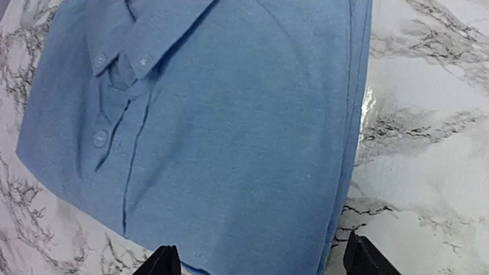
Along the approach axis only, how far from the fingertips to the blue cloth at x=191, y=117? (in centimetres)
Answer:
Roughly 8.5 cm.
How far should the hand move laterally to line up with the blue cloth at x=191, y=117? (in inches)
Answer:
Left 1.4 in.
